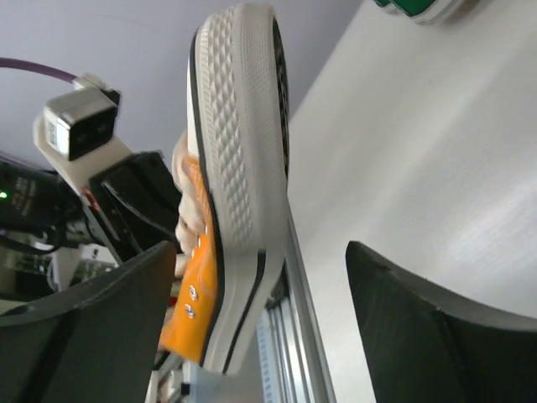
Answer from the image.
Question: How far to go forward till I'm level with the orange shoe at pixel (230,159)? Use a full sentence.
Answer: The gripper's remaining advance to be level with the orange shoe at pixel (230,159) is 0.8 cm.

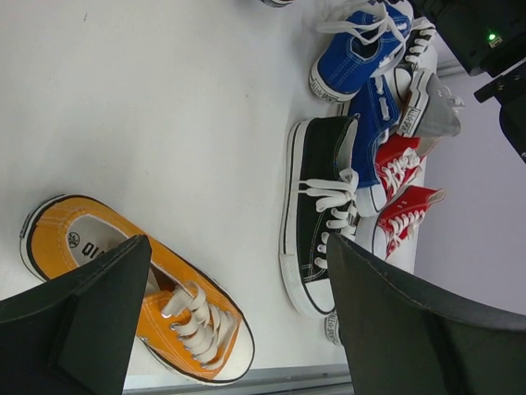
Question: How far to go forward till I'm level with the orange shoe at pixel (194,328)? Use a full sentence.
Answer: The gripper's remaining advance to be level with the orange shoe at pixel (194,328) is 1.6 cm.

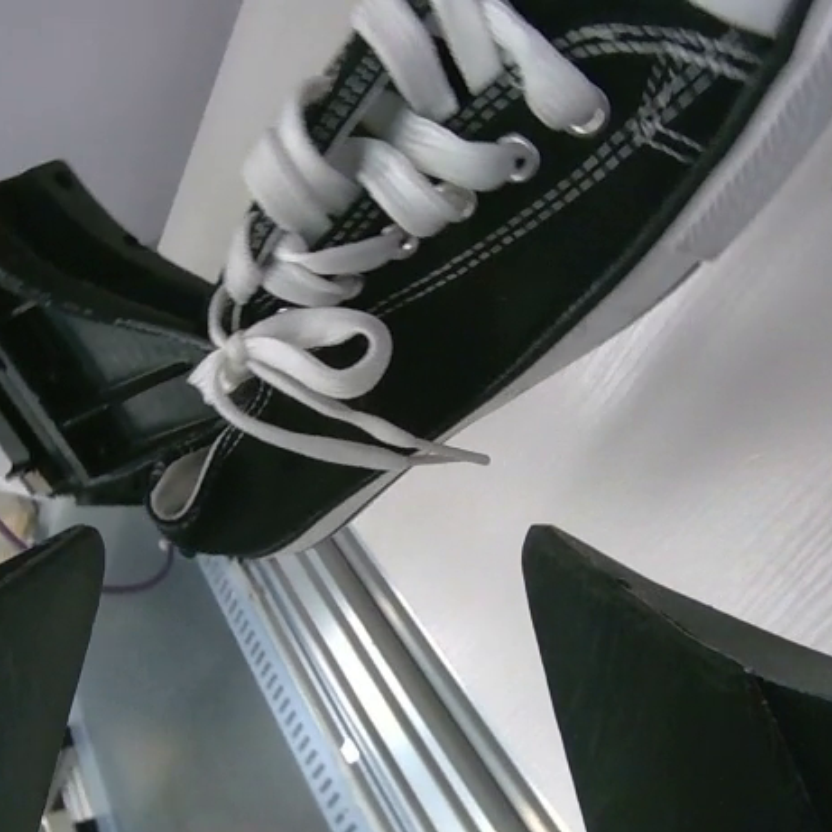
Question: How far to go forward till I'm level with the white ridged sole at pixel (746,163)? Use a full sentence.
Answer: The gripper's remaining advance to be level with the white ridged sole at pixel (746,163) is 3.8 cm.

